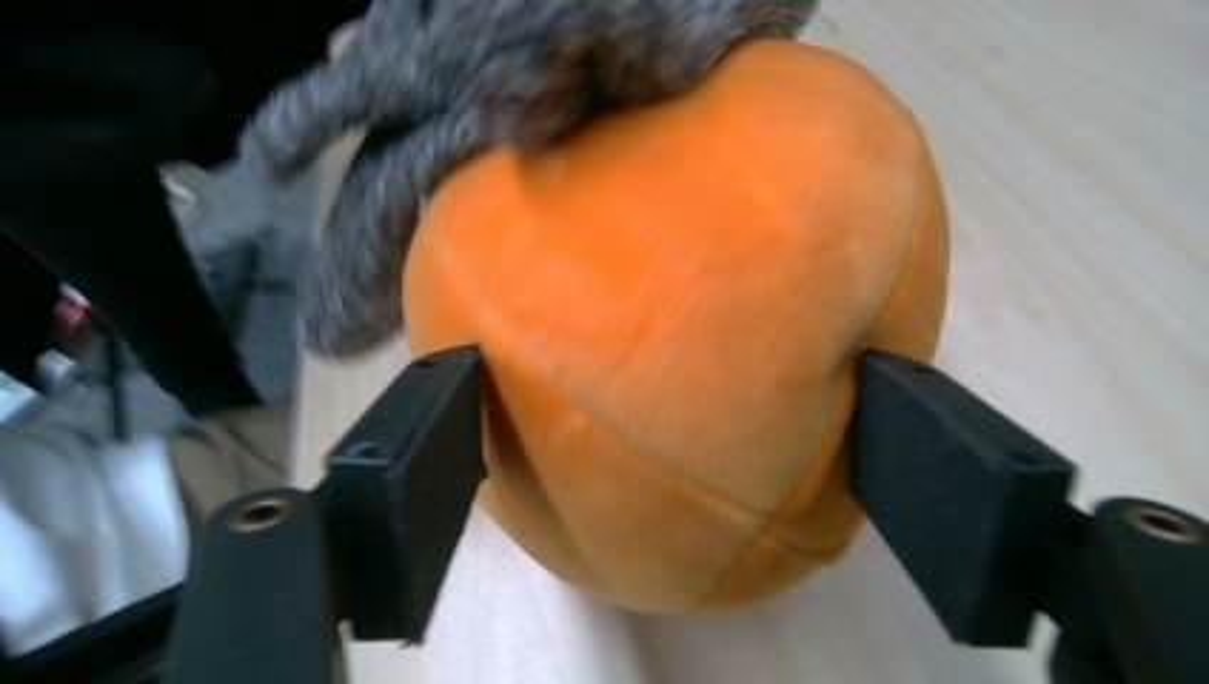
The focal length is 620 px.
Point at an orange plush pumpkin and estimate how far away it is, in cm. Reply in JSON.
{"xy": [674, 263], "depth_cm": 8.3}
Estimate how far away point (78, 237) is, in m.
0.363
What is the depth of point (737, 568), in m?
0.091
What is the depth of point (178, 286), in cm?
41.4
